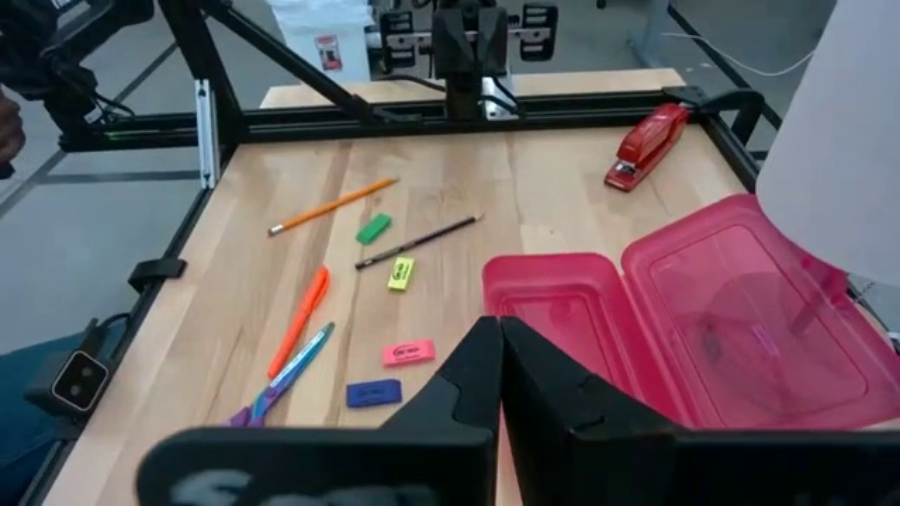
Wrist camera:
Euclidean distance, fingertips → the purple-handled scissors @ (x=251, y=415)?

My estimate: 0.371 m.

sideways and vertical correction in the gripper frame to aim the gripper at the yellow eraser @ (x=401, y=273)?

Go 0.069 m left and 0.141 m down.

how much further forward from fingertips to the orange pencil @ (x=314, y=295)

Roughly 0.349 m ahead of the tips.

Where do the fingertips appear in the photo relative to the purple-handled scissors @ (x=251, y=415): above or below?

The fingertips appear above the purple-handled scissors @ (x=251, y=415) in the photo.

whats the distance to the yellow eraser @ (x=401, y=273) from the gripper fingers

I'd put it at 0.407 m.

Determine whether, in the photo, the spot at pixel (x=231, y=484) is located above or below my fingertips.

The spot at pixel (x=231, y=484) appears below the fingertips in the photo.

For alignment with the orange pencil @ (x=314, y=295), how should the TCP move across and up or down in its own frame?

Move 0.161 m left and 0.157 m down.

